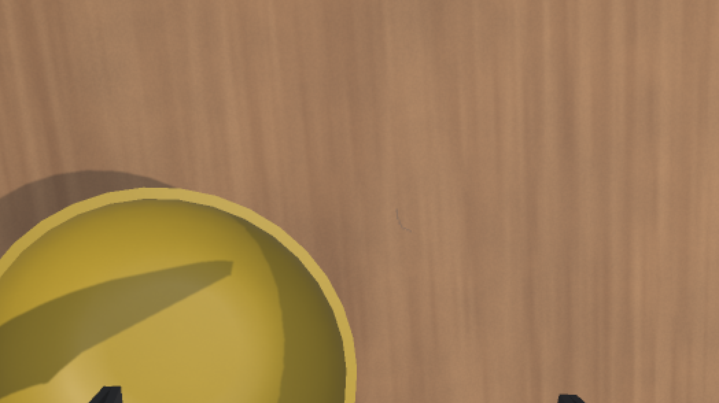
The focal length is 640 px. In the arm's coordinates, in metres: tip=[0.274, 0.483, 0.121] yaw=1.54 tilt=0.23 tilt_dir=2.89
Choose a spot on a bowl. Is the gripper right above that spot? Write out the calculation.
Bowl: at (183, 357)
Spot straight below the gripper: (305, 286)
Offset right in the image ~ -0.037 m
Offset up in the image ~ -0.028 m
Image right, in the arm's axes = (cos(yaw), sin(yaw)) = (cos(1.54), sin(1.54)) = (0.031, 1.000)
Image up, in the arm's axes = (-sin(yaw), cos(yaw)) = (-1.000, 0.031)
Move = offset right * image right + offset up * image up = -0.037 * (0.031, 1.000) + (-0.028) * (-1.000, 0.031) = (0.027, -0.038) m
New position = tip + move = (0.274, 0.483) + (0.027, -0.038) = (0.301, 0.445) m
Distance to move = sqrt(0.027**2 + (-0.038)**2) = 0.047 m
Lined up (within 0.02 m)? 0.047 >= 0.02, so no
